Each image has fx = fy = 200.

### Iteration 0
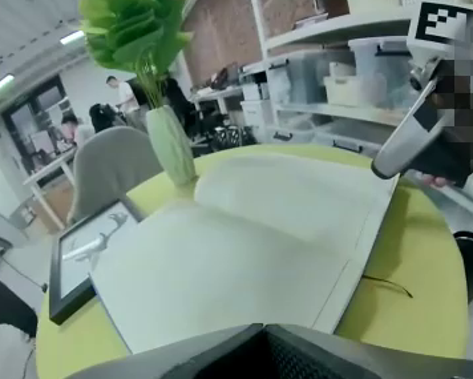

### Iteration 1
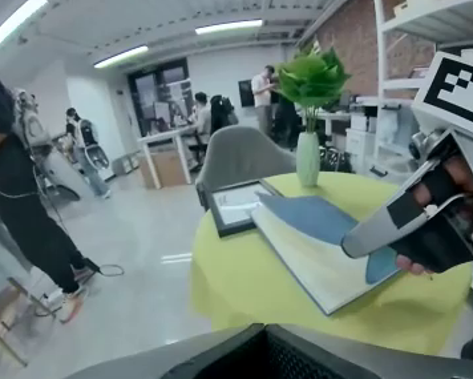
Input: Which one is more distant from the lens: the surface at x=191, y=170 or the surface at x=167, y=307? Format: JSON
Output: {"value": "surface at x=191, y=170"}
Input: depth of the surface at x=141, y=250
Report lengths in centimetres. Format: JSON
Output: {"value_cm": 161.7}
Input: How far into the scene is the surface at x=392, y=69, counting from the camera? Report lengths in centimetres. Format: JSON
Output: {"value_cm": 181.6}
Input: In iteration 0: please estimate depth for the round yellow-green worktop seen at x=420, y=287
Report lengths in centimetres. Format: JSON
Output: {"value_cm": 10.1}
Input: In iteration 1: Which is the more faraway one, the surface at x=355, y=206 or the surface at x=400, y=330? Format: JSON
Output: {"value": "surface at x=355, y=206"}
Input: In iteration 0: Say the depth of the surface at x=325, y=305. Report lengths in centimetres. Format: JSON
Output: {"value_cm": 10.9}
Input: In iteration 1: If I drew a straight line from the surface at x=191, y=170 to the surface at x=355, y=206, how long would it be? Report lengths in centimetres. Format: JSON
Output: {"value_cm": 342.0}
